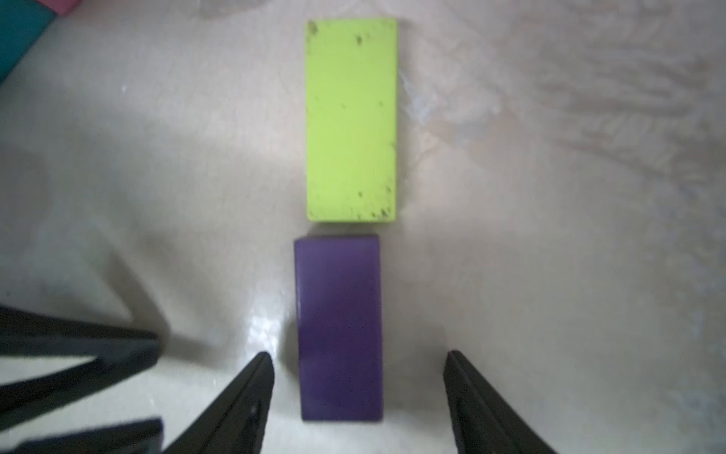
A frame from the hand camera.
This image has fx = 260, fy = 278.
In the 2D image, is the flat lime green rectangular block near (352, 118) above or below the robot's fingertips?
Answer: Above.
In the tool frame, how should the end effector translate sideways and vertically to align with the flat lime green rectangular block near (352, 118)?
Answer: 0.1 inches to the left; 3.1 inches up.
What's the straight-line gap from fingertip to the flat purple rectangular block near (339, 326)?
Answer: Roughly 0.8 inches.
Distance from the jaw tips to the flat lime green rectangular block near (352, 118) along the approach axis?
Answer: Roughly 1.0 inches.
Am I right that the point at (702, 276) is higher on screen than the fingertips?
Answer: Yes.
